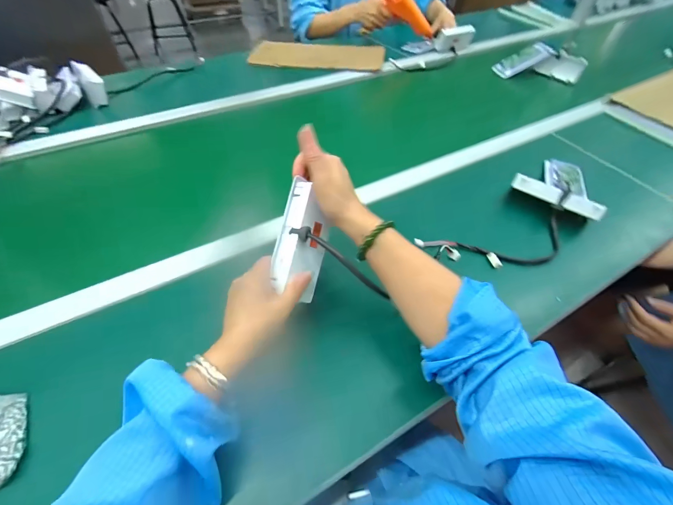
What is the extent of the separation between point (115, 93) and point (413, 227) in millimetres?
838

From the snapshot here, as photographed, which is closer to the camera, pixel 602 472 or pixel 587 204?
pixel 602 472

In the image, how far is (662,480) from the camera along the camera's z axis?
16.2 cm

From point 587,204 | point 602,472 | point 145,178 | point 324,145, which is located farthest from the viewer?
point 324,145

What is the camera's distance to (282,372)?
0.331 meters

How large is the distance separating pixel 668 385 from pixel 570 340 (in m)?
0.569

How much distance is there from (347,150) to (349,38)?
0.489 metres

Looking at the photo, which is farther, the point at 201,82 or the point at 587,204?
the point at 201,82

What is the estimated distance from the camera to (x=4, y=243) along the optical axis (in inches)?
26.61

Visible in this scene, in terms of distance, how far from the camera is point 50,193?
719mm

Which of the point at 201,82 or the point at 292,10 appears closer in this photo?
the point at 201,82

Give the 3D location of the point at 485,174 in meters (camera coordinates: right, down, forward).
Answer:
(0.340, -0.179, 0.705)

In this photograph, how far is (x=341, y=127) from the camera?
37.39 inches

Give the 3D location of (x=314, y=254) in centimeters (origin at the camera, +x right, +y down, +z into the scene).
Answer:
(-2.6, 0.2, 35.9)

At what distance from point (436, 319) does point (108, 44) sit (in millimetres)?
2012

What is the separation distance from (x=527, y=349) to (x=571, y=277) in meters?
0.262

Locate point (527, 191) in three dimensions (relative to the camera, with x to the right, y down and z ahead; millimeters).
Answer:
(317, -101, 513)

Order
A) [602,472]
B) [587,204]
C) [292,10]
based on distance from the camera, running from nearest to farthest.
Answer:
[602,472] → [587,204] → [292,10]

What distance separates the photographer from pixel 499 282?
17.32 inches

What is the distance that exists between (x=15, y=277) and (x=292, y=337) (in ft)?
2.496

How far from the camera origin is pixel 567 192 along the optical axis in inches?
19.04

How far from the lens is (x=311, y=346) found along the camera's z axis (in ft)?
1.124

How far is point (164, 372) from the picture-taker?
0.251 meters
